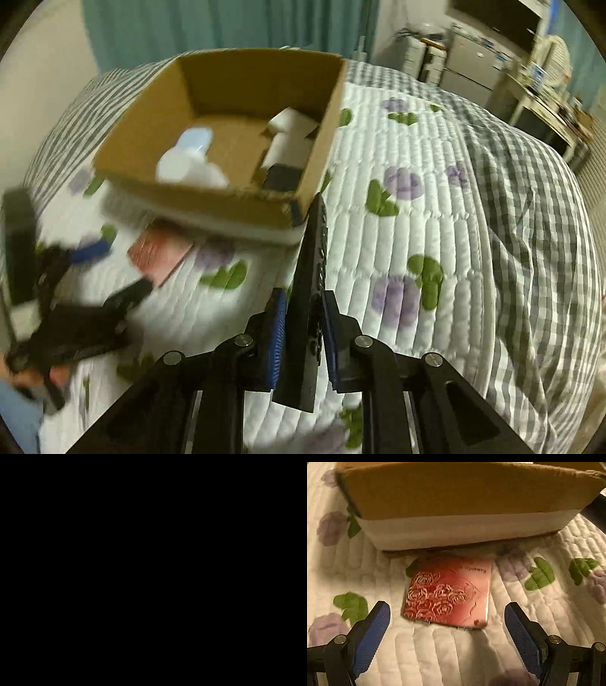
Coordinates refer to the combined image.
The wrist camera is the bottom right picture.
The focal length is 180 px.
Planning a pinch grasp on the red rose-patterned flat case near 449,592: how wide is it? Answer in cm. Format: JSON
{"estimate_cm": 6.9}

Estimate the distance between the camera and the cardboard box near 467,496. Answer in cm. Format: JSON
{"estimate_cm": 9.9}

